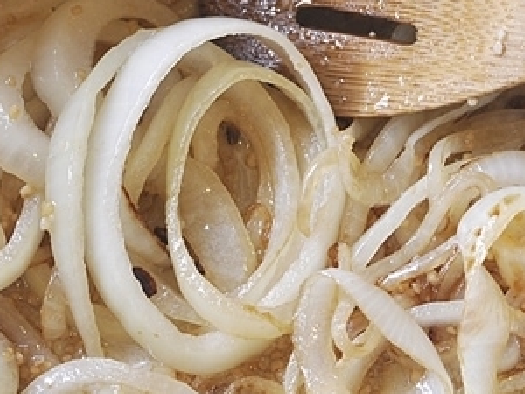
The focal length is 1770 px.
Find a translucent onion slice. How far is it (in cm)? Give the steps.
Pixel: (112, 172)
Edge pixels: (161, 361), (196, 18)
Apparent size = √((196 − 161)² + (361 − 18)²) = 345 px
Real size ≈ 7.1 cm
Distance = focal length × real size ÷ apparent size = 1770 × 7.1 ÷ 345 = 36.4 cm
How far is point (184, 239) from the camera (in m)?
0.377
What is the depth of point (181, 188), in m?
0.374
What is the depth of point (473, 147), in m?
0.381
